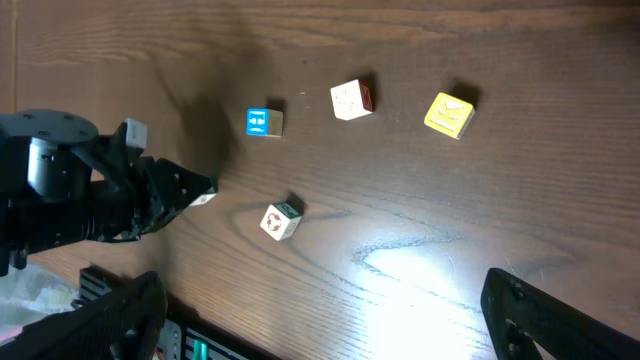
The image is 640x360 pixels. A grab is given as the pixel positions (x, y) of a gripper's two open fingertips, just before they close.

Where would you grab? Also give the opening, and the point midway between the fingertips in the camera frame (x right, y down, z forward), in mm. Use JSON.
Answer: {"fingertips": [[263, 208], [306, 243]], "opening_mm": 71, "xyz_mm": [-39, 55, 385]}

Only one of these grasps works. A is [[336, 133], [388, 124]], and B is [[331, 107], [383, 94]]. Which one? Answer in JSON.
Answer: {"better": "B", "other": "slips"}

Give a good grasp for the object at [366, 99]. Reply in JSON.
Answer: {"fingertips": [[326, 111], [389, 94]]}

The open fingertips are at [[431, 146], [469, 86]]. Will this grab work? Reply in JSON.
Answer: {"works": true}

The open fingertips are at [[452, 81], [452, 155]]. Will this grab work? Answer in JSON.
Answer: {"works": true}

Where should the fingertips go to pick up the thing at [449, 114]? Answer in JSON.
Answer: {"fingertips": [[425, 105], [479, 131]]}

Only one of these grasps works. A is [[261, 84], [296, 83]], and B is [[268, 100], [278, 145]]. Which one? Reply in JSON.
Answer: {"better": "B", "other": "misses"}

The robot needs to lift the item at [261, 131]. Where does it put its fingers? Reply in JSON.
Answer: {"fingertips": [[254, 149], [281, 92]]}

